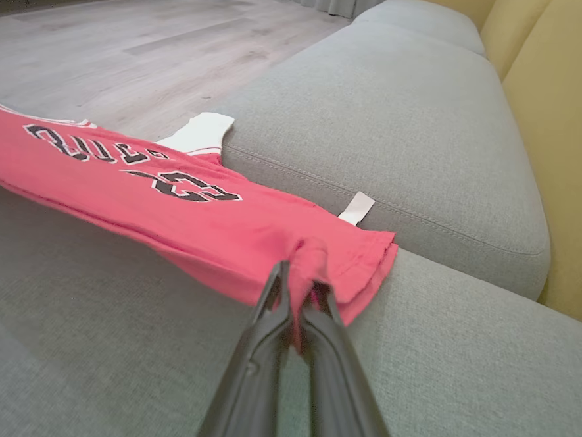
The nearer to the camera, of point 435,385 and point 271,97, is point 435,385.
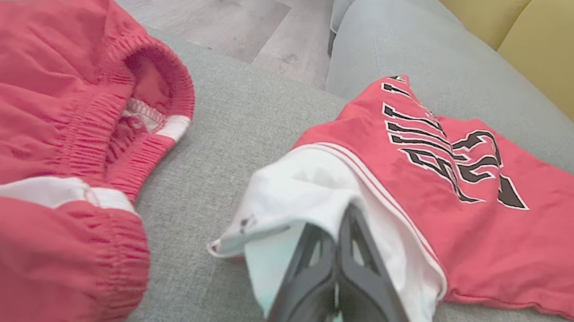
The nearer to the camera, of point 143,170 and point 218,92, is point 143,170.
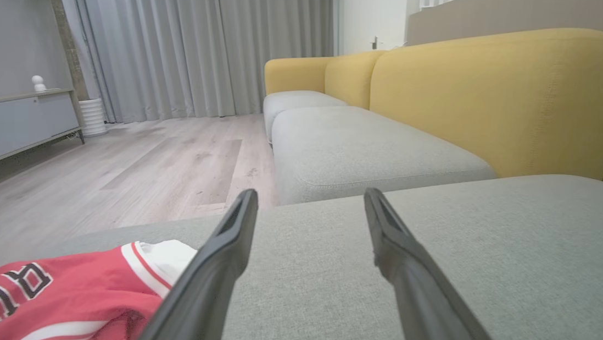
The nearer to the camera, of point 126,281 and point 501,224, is point 126,281.
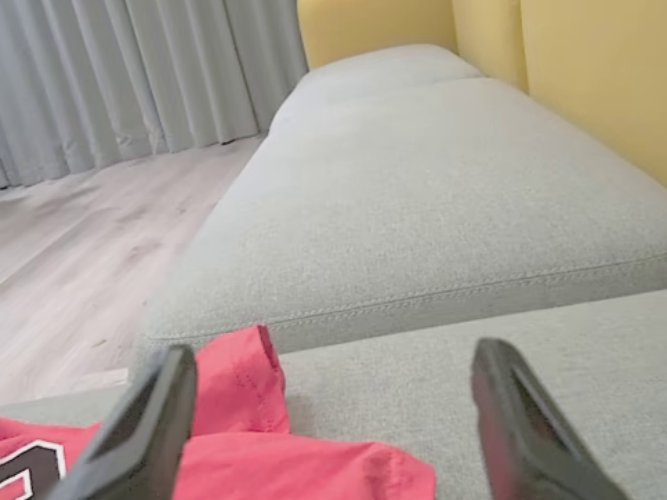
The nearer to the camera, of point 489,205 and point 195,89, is point 489,205.
